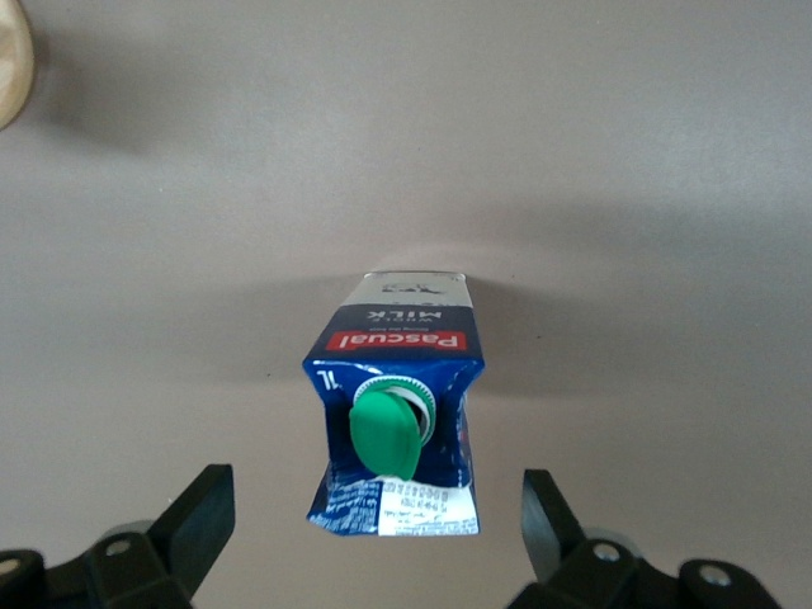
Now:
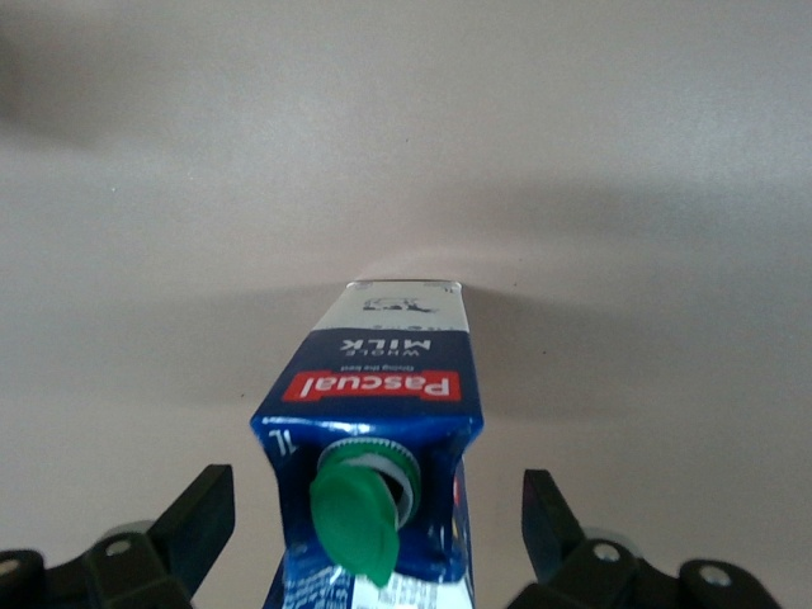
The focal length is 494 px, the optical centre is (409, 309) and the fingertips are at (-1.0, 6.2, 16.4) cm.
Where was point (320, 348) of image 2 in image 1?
[350, 316]
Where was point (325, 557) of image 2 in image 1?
[360, 468]
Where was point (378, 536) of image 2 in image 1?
[405, 444]
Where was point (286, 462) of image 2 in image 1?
[330, 395]
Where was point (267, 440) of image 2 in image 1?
[315, 378]
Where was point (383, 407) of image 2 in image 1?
[406, 355]
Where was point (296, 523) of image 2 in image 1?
[337, 444]
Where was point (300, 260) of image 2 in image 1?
[323, 253]
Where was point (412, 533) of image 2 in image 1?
[428, 451]
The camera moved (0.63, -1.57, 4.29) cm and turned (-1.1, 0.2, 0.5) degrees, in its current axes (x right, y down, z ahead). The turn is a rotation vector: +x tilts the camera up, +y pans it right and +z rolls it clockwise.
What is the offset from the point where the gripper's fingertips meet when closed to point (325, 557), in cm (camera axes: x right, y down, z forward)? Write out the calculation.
Match in image 1: (360, 468)
Lens distortion: small
Without the rotation = (360, 468) rotated by (1.1, -0.2, -0.5) degrees = (360, 458)
Shift in y = 458 - 557 = -99 px
Pixels from centre = 458 - 309 = 149 px
Depth = (focal length * move down - pixels from centre * move ahead) / shift = (494 * (-1.57) - 149 * 4.29) / (-99) = (-775.58 - 639.21) / (-99) = -1414.79 / (-99) = 14.3 cm
Right of the camera = (x - centre x) * depth / focal length = (325 - 409) * 14.3 / 494 = -2.4 cm
Down from the camera = (y - centre y) * depth / focal length = (557 - 309) * 14.3 / 494 = 7.2 cm
Offset = (right, down, depth) - fingertips = (-2.4, 7.2, 14.3) - (-1.0, 6.2, 16.4) = (-1.4, 1.0, -2.1) cm
Is that point where the fingertips would close? yes
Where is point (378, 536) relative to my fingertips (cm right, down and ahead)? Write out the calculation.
Match in image 1: (405, 444)
Lens distortion: small
Without the rotation = (405, 444) rotated by (1.1, -0.2, -0.5) degrees = (404, 434)
Shift in y = 434 - 536 = -102 px
Pixels from centre = 434 - 309 = 125 px
Depth = (focal length * move down - pixels from centre * move ahead) / shift = (494 * (-1.57) - 125 * 4.29) / (-102) = (-775.58 - 536.25) / (-102) = -1311.83 / (-102) = 12.9 cm
Right of the camera = (x - centre x) * depth / focal length = (378 - 409) * 12.9 / 494 = -0.8 cm
Down from the camera = (y - centre y) * depth / focal length = (536 - 309) * 12.9 / 494 = 5.9 cm
Offset = (right, down, depth) - fingertips = (-0.8, 5.9, 12.9) - (-1.0, 6.2, 16.4) = (0.2, -0.3, -3.5) cm
Is that point where the fingertips would close? maybe
